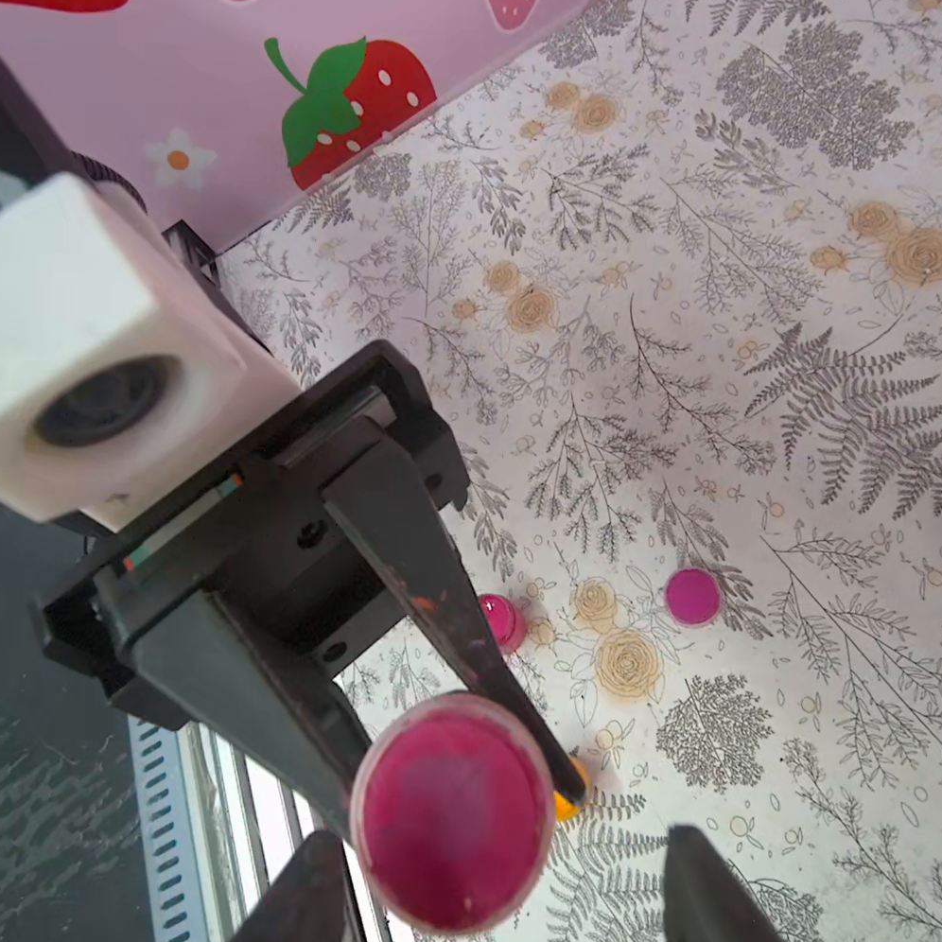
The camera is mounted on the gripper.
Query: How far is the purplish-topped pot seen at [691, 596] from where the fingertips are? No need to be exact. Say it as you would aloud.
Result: thirty centimetres
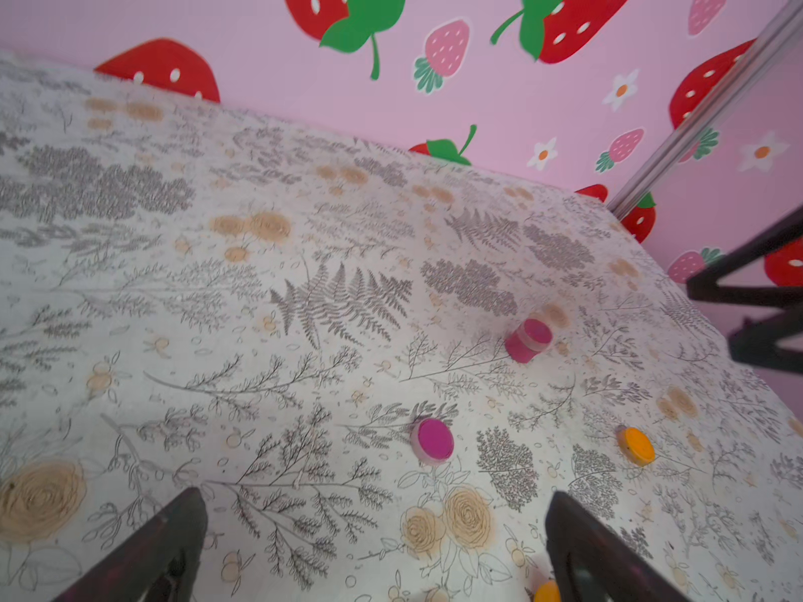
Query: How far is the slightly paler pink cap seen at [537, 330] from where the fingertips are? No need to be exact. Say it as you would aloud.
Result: twenty-eight centimetres
